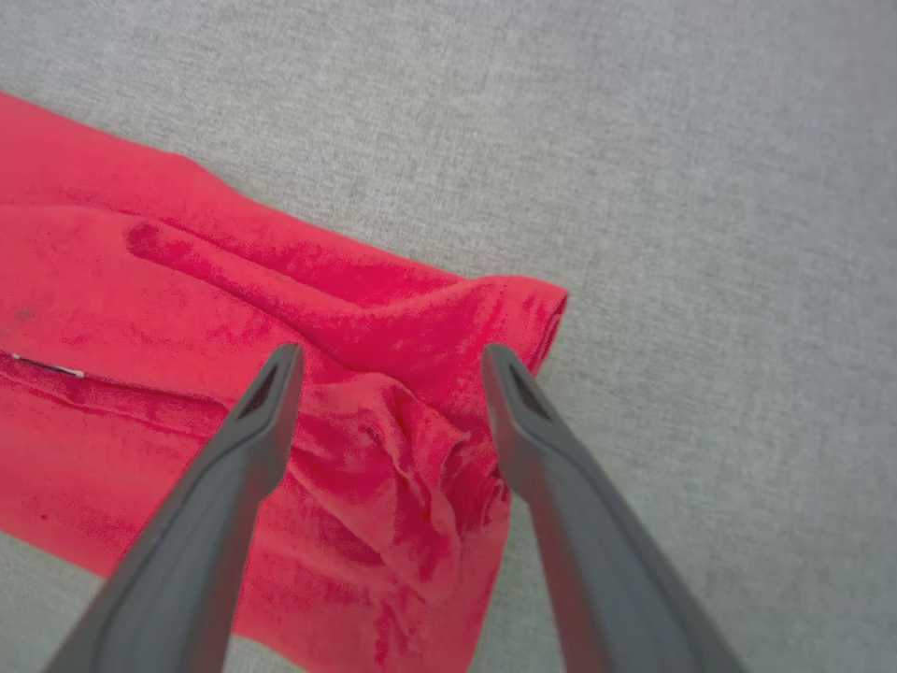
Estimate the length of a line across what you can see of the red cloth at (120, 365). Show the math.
Actual size: about 13.9 cm
Edge pixels: (55, 553), (192, 162)
Size in pixels = sqrt((192 - 55)^2 + (553 - 162)^2) = 414 px
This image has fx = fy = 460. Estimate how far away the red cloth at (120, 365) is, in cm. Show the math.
Distance = focal length * actual size / size in pixels = 460 * 13.9 / 414 = 15.4 cm
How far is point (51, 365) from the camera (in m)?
0.151
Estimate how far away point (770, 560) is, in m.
0.134
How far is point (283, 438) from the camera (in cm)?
8.8
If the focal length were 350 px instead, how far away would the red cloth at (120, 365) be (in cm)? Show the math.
Distance = focal length * actual size / size in pixels = 350 * 13.9 / 414 = 11.8 cm
